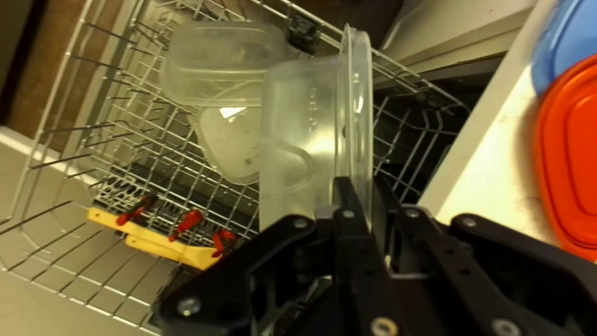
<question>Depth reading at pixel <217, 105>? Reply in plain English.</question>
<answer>Pixel <217, 105> lies at roughly 0.521 m from the camera.</answer>
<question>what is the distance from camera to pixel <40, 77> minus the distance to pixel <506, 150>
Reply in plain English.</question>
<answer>The depth offset of pixel <40, 77> relative to pixel <506, 150> is 0.859 m.</answer>
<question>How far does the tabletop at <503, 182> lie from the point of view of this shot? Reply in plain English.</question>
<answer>The camera's distance to the tabletop at <503, 182> comes out to 0.267 m.</answer>
